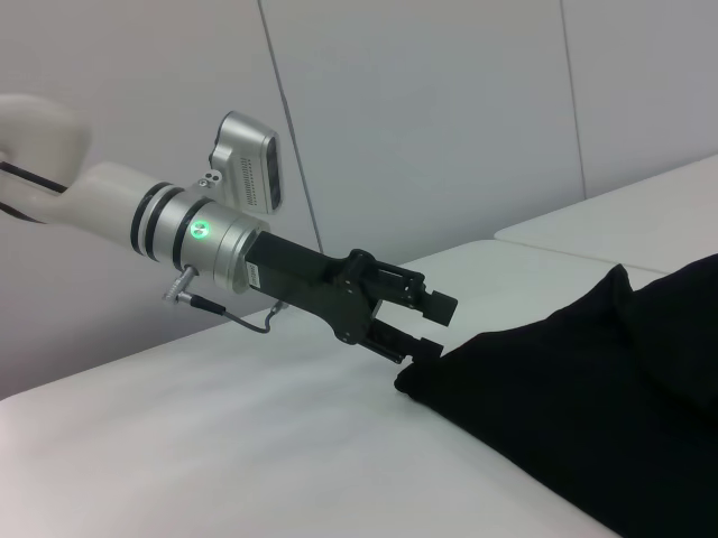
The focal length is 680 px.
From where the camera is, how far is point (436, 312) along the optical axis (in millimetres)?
455

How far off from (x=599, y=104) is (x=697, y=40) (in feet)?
0.597

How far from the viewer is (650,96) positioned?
3.233 ft

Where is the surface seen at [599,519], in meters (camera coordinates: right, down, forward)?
(0.111, 0.119, 0.327)

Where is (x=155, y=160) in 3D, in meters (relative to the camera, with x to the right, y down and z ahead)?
(-0.239, -0.125, 0.777)

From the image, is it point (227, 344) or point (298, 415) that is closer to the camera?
point (298, 415)

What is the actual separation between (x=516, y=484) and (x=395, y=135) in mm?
576

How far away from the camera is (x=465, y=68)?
88.1 centimetres

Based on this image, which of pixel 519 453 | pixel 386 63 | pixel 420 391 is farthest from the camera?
pixel 386 63

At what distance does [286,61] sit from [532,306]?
1.357 feet

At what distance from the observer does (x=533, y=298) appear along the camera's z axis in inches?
25.12

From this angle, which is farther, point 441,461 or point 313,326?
point 313,326

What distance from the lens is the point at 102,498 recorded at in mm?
462

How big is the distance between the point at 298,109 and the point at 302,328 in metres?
0.281

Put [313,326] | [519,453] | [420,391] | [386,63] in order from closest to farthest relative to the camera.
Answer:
[519,453], [420,391], [313,326], [386,63]

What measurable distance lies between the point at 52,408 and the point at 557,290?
19.12 inches

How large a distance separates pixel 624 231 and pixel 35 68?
0.664 m

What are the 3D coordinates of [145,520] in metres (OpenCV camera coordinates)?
(-0.136, 0.155, 0.424)

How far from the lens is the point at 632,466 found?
359mm

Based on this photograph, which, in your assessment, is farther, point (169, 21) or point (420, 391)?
point (169, 21)

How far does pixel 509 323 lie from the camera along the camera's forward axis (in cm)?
59.3

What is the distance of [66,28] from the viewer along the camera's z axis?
71.9 cm

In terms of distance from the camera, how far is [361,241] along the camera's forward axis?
0.887 meters
